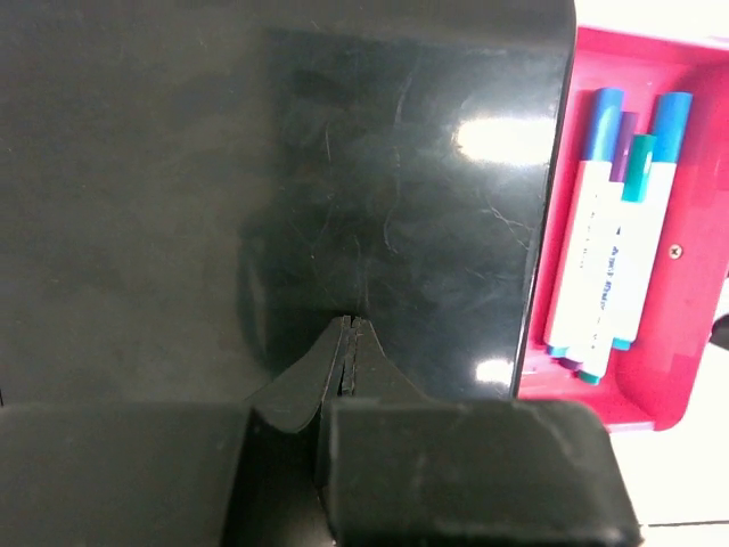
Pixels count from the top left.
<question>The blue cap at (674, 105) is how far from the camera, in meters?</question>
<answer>approximately 0.20 meters</answer>
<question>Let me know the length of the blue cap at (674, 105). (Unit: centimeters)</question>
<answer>approximately 3 centimeters</answer>
